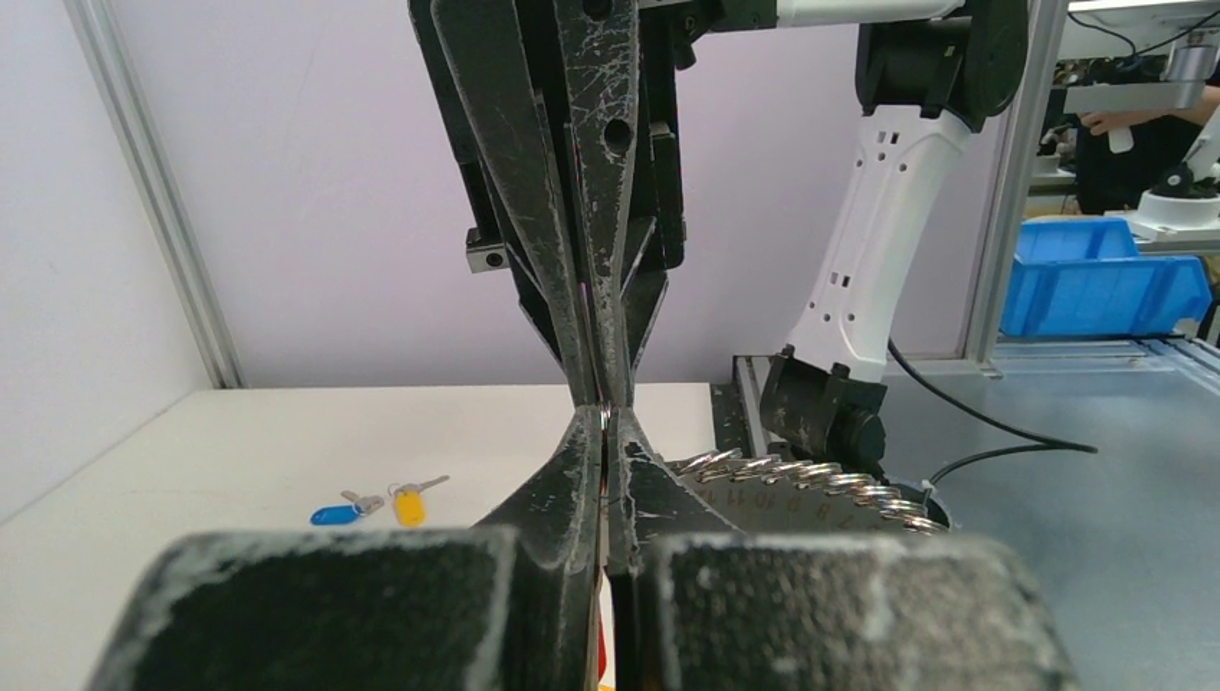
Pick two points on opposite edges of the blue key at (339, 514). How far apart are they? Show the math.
True size ≈ 4.7 cm
Opposite edges: (312, 514), (360, 514)
Apparent size = 360 − 312 = 48 px
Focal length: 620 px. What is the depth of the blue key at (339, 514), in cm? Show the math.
Distance from the camera = focal length × true size ÷ apparent size = 620 × 4.7 ÷ 48 = 60.7 cm
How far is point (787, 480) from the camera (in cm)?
15.4
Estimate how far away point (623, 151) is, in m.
0.164
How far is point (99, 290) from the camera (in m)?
0.711
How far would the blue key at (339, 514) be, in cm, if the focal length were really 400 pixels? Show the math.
Distance from the camera = focal length × true size ÷ apparent size = 400 × 4.7 ÷ 48 = 39.2 cm
